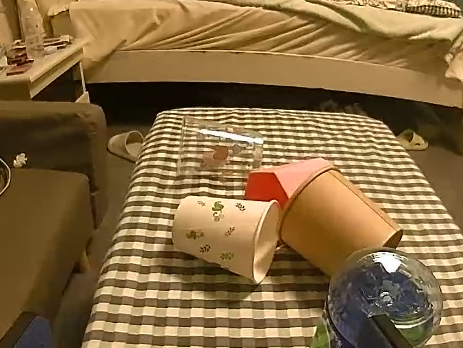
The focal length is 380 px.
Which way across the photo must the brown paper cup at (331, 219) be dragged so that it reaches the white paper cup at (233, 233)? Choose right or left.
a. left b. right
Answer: a
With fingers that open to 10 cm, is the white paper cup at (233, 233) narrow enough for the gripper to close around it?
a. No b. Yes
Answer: b
